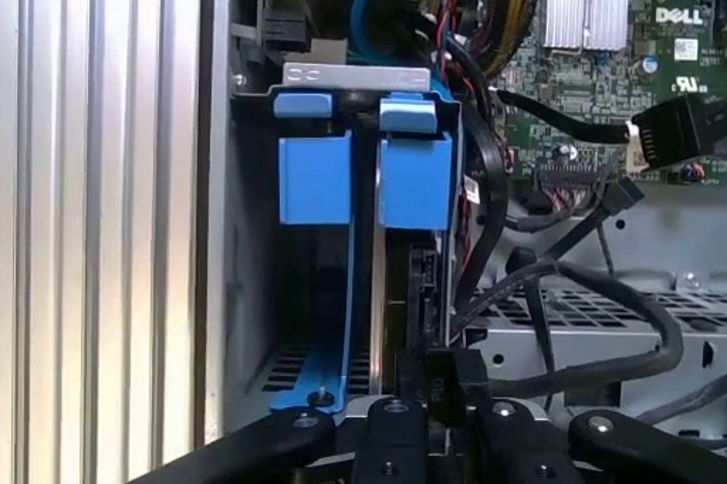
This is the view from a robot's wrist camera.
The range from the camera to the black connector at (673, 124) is 4.8in.
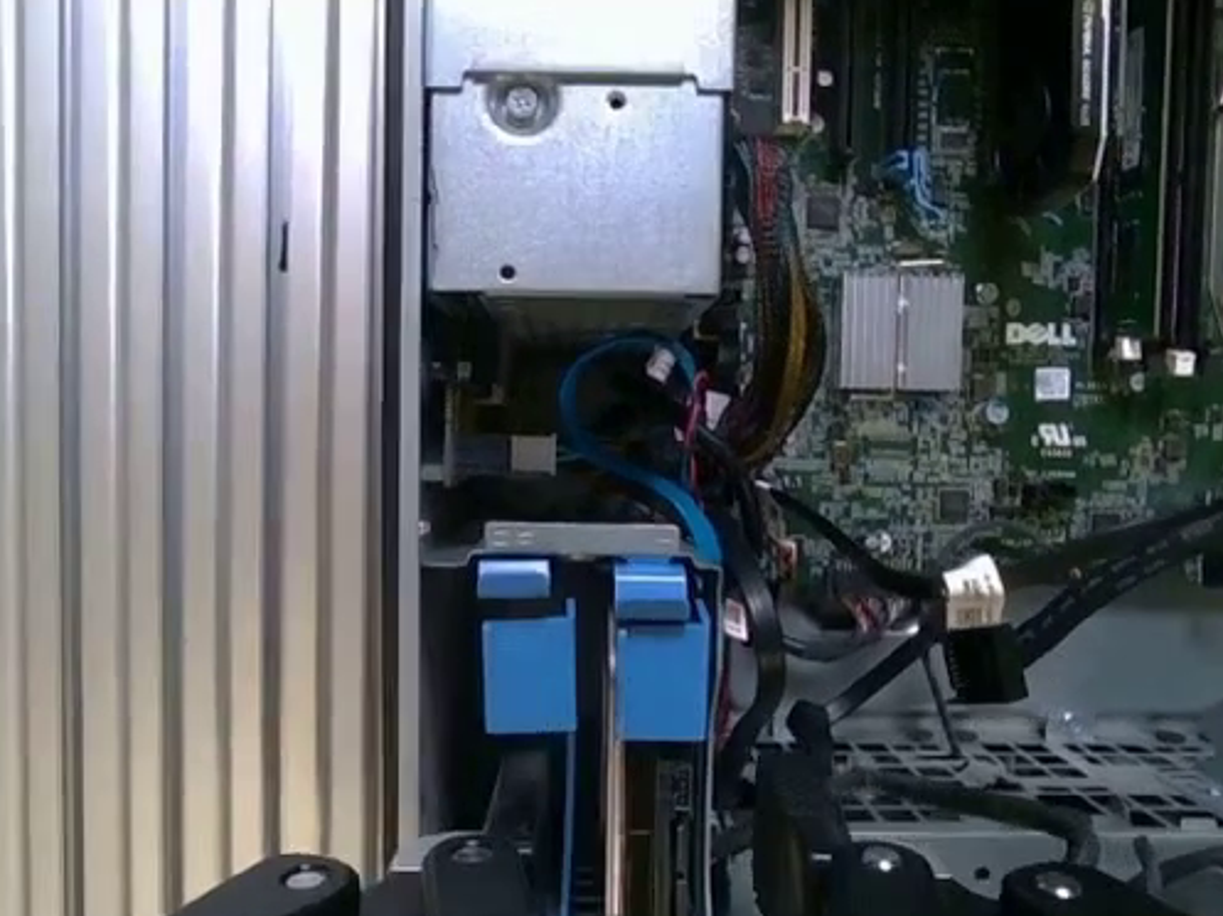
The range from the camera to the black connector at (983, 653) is 6.9in.
